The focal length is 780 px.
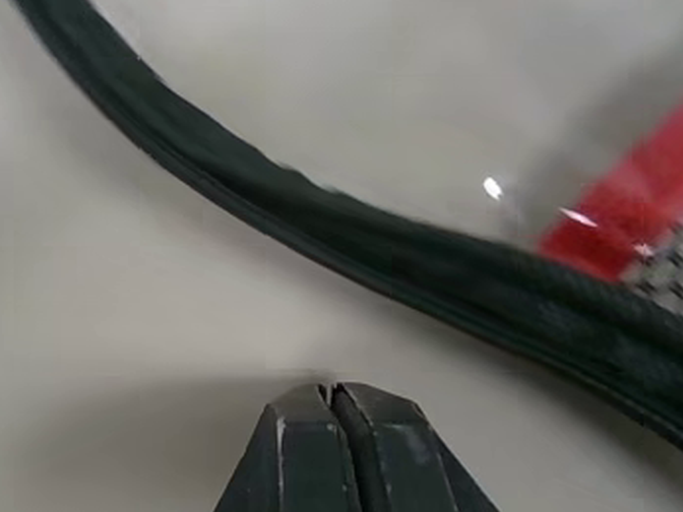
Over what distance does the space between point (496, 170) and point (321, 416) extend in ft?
0.175

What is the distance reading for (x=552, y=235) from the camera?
103 millimetres

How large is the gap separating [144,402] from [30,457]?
1.7 cm

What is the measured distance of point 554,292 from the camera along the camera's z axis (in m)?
0.094

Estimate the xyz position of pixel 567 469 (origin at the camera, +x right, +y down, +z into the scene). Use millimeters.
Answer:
(27, 26, 96)

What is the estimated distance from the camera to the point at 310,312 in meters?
0.107

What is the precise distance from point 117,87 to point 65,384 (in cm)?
4.2

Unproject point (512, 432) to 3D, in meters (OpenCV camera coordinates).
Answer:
(0.021, 0.022, 0.097)

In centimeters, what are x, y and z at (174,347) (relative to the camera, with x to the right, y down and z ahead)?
(-2.3, 1.2, 10.4)

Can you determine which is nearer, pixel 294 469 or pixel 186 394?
pixel 294 469

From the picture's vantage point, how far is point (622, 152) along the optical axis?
0.382 feet

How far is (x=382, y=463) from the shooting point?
0.232ft

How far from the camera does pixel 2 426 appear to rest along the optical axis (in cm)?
9.9

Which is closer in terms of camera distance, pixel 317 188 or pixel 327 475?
pixel 327 475

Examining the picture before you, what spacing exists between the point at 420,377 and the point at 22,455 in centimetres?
5.3

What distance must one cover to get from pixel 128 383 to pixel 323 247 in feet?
0.104

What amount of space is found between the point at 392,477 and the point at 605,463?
0.038 m

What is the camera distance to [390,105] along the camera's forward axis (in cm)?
11.9

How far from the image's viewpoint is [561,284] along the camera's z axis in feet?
0.308

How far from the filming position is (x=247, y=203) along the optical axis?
0.107m
